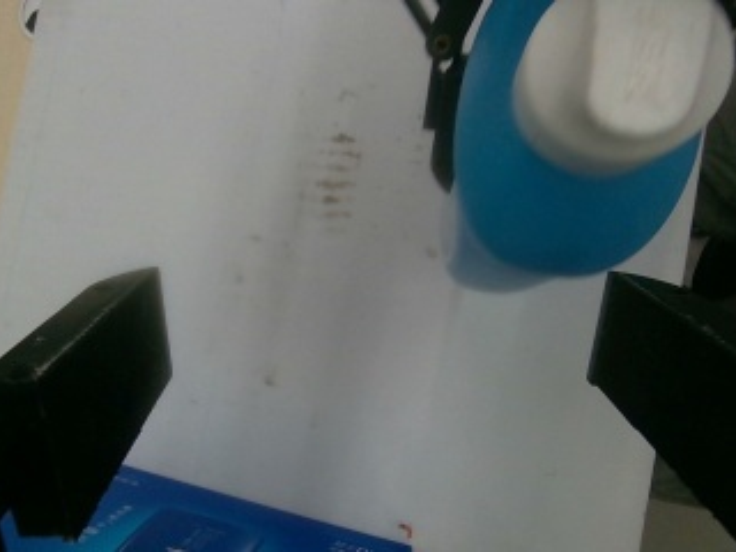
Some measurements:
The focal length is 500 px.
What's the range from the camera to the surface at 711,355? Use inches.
2.9 in.
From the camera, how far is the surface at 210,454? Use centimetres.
34.7 cm.
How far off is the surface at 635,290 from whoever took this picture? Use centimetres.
8.8 cm.
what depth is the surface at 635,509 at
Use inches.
13.0 in.
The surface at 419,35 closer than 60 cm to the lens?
Yes.
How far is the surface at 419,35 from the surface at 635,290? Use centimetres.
32.4 cm.
